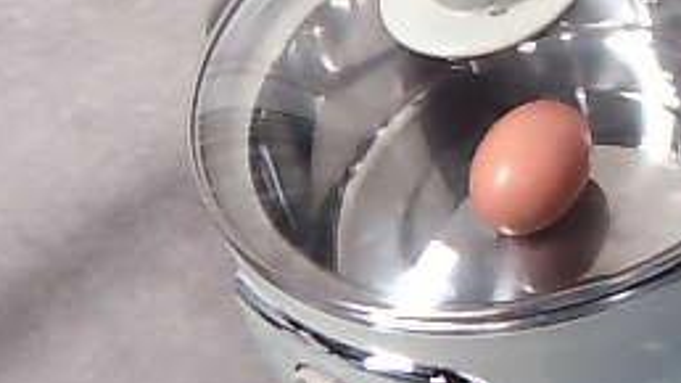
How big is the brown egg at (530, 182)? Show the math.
Real size ≈ 5.1 cm
Opposite edges: (530, 104), (530, 231)
Apparent size = 231 - 104 = 127 px
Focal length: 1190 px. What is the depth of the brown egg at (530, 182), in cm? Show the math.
Depth = focal length × real size / apparent size = 1190 × 5.1 / 127 = 47.8 cm
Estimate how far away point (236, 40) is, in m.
0.469
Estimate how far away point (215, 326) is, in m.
0.557
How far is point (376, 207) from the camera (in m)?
0.498
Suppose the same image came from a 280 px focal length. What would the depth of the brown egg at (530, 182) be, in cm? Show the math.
Depth = focal length × real size / apparent size = 280 × 5.1 / 127 = 11.2 cm
